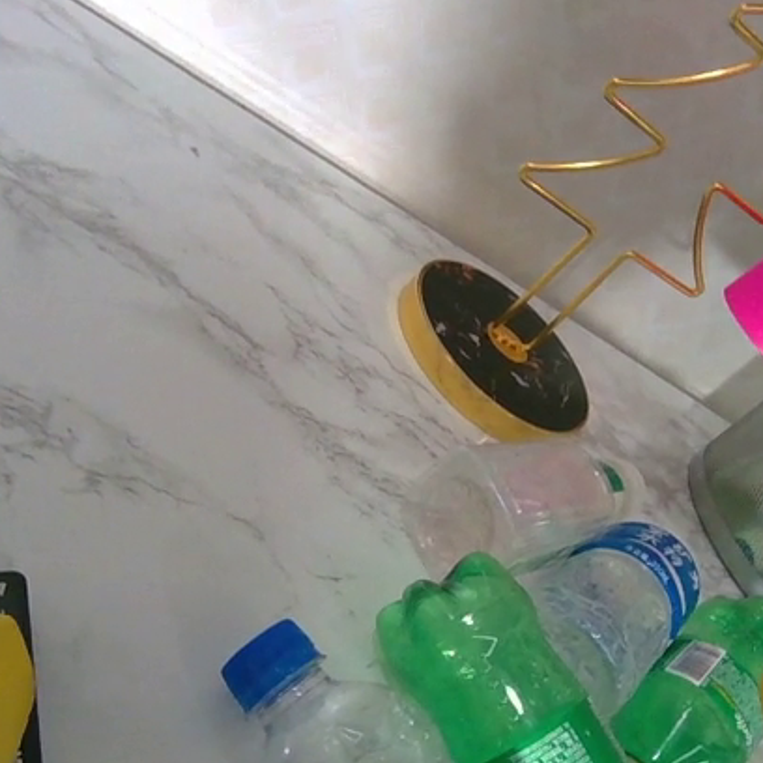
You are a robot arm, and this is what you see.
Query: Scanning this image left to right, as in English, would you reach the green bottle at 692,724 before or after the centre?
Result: After.
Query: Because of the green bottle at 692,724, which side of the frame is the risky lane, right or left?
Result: Right.
